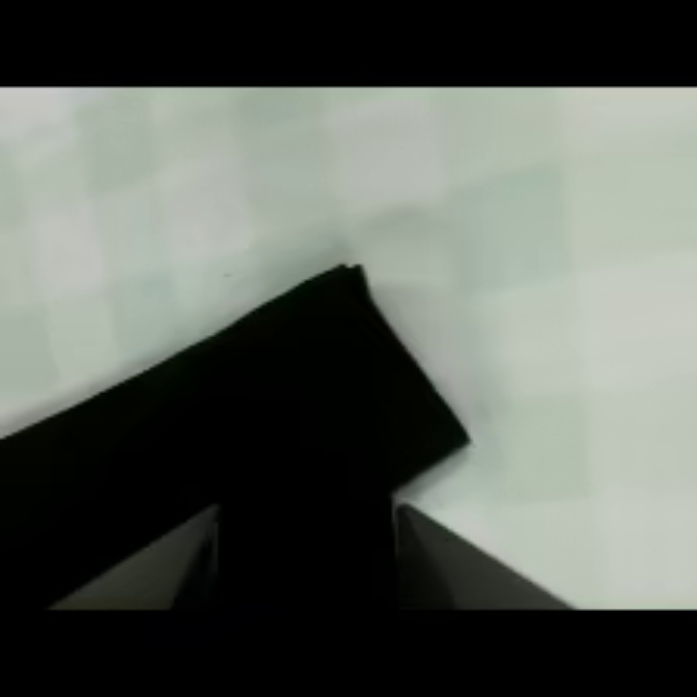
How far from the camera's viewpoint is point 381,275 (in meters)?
0.28

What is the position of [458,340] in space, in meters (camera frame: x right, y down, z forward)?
(0.060, -0.018, 0.272)

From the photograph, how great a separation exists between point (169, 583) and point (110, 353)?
0.721 feet

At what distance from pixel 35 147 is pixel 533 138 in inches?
9.12

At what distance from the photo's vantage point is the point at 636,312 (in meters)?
0.24

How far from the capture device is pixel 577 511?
264 mm

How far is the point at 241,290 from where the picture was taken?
1.015 ft

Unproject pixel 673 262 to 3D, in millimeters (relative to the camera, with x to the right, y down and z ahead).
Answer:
(123, -41, 237)

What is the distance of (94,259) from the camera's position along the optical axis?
340mm

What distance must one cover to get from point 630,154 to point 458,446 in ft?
0.38

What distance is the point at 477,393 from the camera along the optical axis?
0.27m

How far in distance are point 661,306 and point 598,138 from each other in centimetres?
6.0

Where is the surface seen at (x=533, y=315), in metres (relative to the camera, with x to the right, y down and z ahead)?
(0.084, -0.026, 0.259)

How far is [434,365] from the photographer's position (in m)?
0.28

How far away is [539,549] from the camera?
27.2 cm

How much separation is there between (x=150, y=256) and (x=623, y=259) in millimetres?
198

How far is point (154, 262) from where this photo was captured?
1.070 ft

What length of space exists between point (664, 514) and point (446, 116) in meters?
0.16
